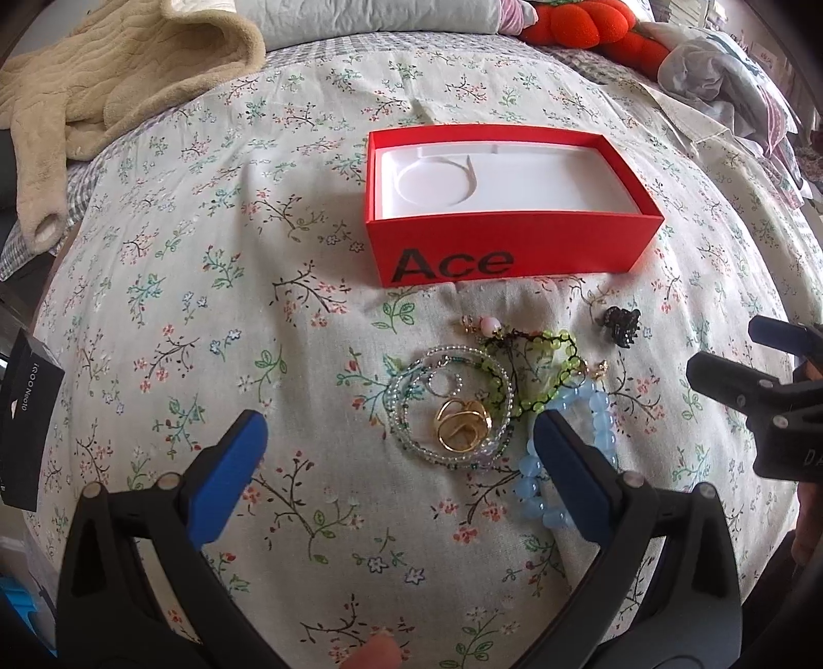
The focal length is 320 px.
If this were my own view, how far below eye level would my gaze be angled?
about 65°
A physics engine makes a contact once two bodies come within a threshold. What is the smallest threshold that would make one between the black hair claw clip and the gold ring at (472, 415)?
about 0.09 m
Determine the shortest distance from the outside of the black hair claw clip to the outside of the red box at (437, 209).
about 0.03 m
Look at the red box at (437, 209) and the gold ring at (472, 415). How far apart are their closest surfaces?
about 0.07 m
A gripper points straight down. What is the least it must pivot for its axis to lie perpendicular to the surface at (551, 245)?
about 90°
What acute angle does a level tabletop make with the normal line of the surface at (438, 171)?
about 82°
